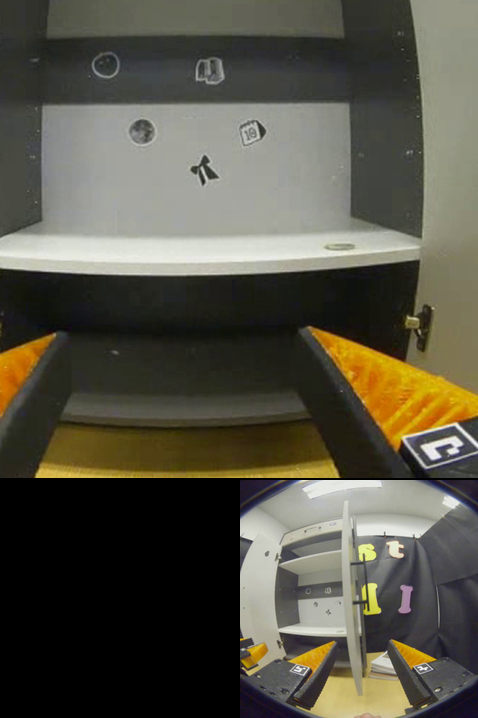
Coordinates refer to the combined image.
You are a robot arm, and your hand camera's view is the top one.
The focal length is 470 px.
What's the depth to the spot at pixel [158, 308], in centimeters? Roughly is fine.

Approximately 69cm.

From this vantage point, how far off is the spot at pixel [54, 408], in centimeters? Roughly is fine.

Estimated at 13cm.

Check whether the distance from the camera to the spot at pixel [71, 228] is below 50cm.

No

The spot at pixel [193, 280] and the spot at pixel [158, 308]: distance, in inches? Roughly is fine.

Just about 3in.

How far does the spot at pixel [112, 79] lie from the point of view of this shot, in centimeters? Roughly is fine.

Looks like 61cm.

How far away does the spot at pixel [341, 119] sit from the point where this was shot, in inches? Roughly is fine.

Its depth is about 27in.

